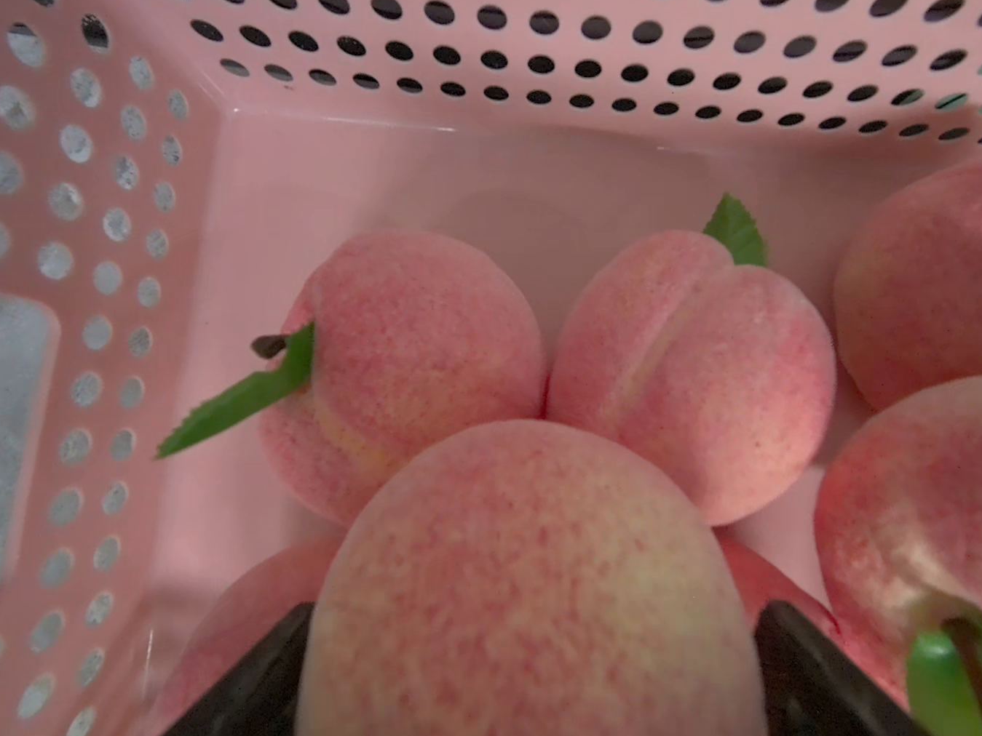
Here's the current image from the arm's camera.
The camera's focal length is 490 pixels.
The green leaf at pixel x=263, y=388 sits 71 mm from the gripper's fingertips.
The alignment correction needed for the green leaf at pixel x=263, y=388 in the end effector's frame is 57 mm to the left and 35 mm up.
